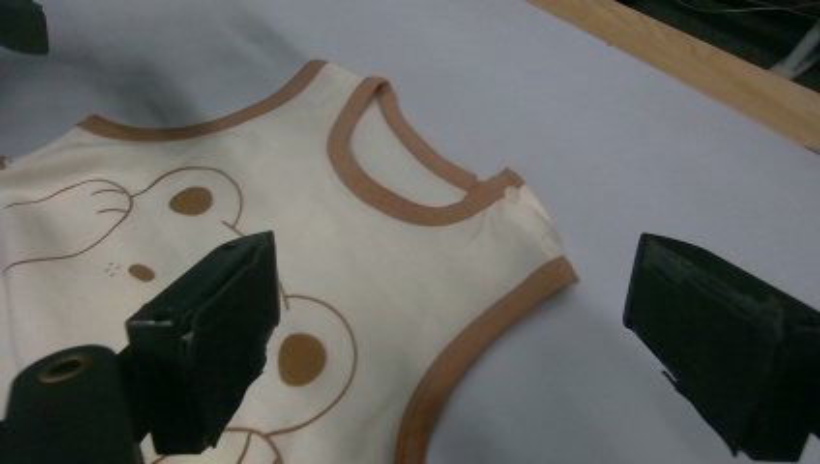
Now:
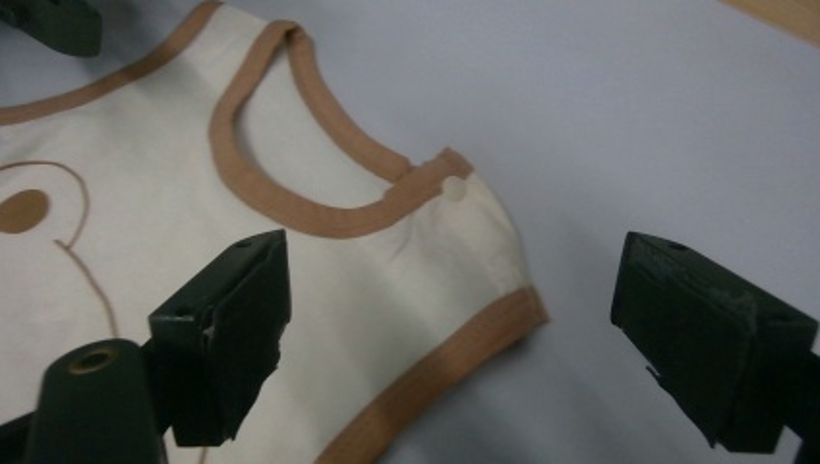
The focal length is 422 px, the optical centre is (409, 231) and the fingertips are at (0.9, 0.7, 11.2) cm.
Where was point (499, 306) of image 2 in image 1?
[547, 267]
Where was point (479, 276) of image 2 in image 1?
[534, 248]
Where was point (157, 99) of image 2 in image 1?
[284, 127]
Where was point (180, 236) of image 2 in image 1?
[316, 221]
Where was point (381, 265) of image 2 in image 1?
[464, 243]
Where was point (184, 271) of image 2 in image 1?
[322, 246]
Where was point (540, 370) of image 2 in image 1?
[573, 312]
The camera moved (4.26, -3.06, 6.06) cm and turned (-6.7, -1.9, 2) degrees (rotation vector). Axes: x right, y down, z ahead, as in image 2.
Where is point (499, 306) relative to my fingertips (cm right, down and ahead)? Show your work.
Match in image 1: (547, 267)
Lens distortion: small
With the camera's turn undone = (547, 267) rotated by (6.7, 1.9, -2) degrees = (563, 213)
Parallax in y = 213 - 306 = -93 px
Pixels from centre = 213 - 231 = -18 px
Depth = (focal length * move down - pixels from centre * move ahead) / parallax = (422 * (-3.06) - (-18) * 6.06) / (-93) = (-1291.32 - (-109.08)) / (-93) = -1182.24 / (-93) = 12.7 cm
Right of the camera = (x - centre x) * depth / focal length = (499 - 409) * 12.7 / 422 = 2.7 cm
Down from the camera = (y - centre y) * depth / focal length = (306 - 231) * 12.7 / 422 = 2.3 cm
From the fingertips = (right, down, depth) - fingertips = (2.7, 2.3, 12.7) - (0.9, 0.7, 11.2) = (1.8, 1.6, 1.5) cm
Would the fingertips close on that exact spot? no
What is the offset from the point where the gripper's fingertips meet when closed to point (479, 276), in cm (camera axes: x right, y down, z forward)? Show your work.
Match in image 1: (534, 248)
Lens distortion: small
With the camera's turn undone = (534, 248) rotated by (6.7, 1.9, -2) degrees = (549, 194)
Parallax in y = 194 - 276 = -82 px
Pixels from centre = 194 - 231 = -37 px
Depth = (focal length * move down - pixels from centre * move ahead) / parallax = (422 * (-3.06) - (-37) * 6.06) / (-82) = (-1291.32 - (-224.22)) / (-82) = -1067.1 / (-82) = 13.0 cm
Right of the camera = (x - centre x) * depth / focal length = (479 - 409) * 13.0 / 422 = 2.2 cm
Down from the camera = (y - centre y) * depth / focal length = (276 - 231) * 13.0 / 422 = 1.4 cm
From the fingertips = (right, down, depth) - fingertips = (2.2, 1.4, 13.0) - (0.9, 0.7, 11.2) = (1.3, 0.7, 1.8) cm
Would the fingertips close on that exact spot? maybe
